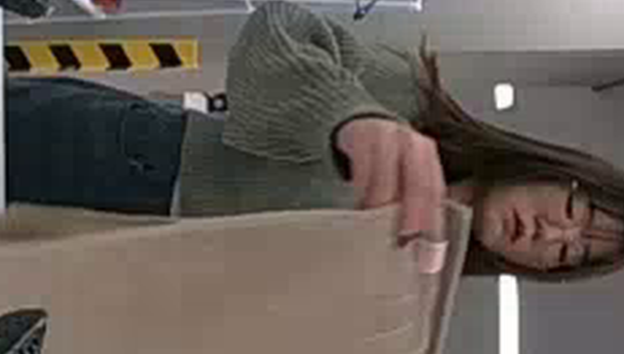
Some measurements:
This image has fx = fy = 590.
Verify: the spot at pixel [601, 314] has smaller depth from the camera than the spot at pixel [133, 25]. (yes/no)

No

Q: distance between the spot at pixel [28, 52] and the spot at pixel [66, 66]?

14 centimetres

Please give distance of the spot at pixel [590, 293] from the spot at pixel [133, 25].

261 centimetres

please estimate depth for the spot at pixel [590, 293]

313 centimetres

